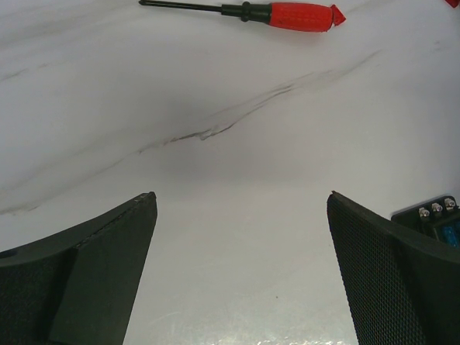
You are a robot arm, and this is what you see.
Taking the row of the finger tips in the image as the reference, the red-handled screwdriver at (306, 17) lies above it.
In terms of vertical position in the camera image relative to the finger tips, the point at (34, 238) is further down.
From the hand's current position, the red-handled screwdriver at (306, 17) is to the right.
